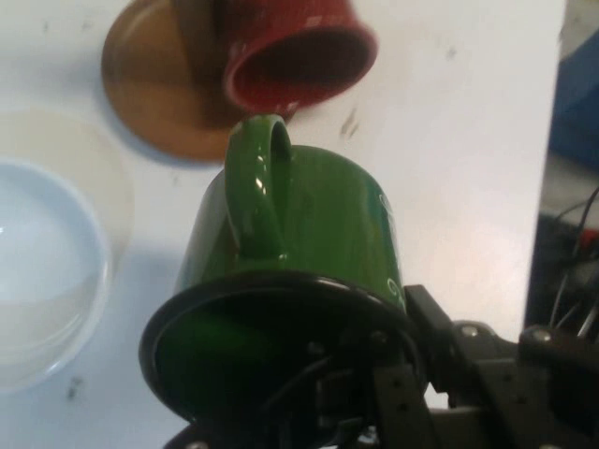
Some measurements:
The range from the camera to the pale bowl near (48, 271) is 15.6 inches.
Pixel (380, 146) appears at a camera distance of 16.9 inches.
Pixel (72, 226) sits 15.5 inches from the camera.
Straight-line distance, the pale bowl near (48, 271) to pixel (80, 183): 2.6 inches.
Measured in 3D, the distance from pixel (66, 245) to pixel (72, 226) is 0.5 inches.
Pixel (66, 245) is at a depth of 15.6 inches.
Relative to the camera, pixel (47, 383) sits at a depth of 15.3 inches.
